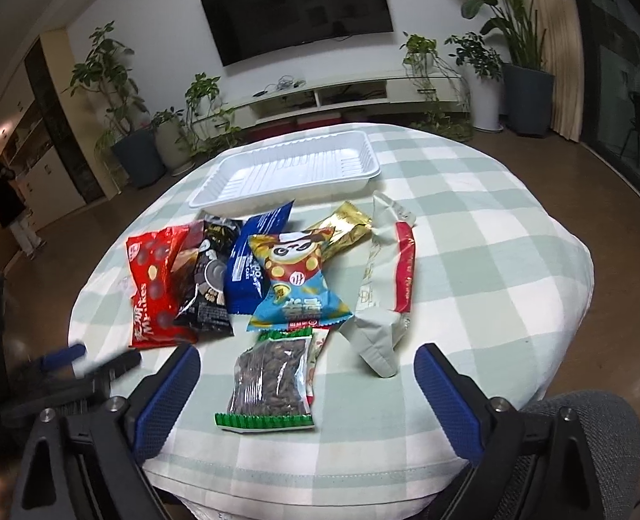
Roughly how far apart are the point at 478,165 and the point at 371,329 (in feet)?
1.135

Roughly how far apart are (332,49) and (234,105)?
89.5cm

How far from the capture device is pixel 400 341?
193mm

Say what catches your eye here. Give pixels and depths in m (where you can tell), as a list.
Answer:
- panda packet [298,285]: 0.212 m
- clear seed packet [273,376]
- empty white tray [291,176]: 0.434 m
- person [5,199]
- round table [487,271]: 0.218 m
- black packet [207,285]: 0.230 m

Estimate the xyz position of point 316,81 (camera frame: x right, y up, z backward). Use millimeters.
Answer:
(-11, 1372, -1828)

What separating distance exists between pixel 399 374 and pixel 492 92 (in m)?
2.224

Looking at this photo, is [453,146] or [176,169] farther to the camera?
[176,169]

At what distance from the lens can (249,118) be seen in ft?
6.090

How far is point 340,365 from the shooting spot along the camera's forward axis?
18.8cm

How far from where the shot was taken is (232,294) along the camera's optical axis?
0.816 feet

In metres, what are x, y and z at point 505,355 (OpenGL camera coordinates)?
(0.134, -0.067, -0.159)

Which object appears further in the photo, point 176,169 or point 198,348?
point 176,169

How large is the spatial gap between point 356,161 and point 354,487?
0.427 m

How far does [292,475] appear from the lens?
0.430ft

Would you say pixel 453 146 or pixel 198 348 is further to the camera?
pixel 453 146

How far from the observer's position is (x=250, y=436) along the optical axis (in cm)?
15.5

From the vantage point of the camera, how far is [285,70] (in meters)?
1.848

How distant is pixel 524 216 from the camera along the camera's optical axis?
25.4 centimetres
